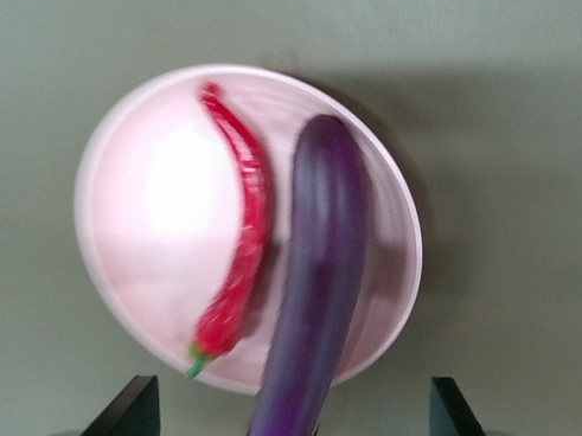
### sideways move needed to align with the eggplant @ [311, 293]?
3 millimetres right

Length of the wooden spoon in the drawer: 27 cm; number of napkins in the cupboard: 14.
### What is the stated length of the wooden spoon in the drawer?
The stated length of the wooden spoon is 27 cm.

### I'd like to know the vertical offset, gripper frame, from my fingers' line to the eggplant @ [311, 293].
18 millimetres up

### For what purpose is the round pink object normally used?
Holding or serving food

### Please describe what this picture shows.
The picture shows a red chili pepper and a long purple eggplant in a round pale pink dish on a plain grayish surface, with the dark tips of a gripper at the lower edge.

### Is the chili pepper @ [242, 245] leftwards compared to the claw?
Yes

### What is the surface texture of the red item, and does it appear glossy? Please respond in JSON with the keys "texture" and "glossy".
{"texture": "wrinkled", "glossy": true}

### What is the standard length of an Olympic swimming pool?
An Olympic swimming pool is 50 meters long.

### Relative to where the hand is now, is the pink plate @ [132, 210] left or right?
Left

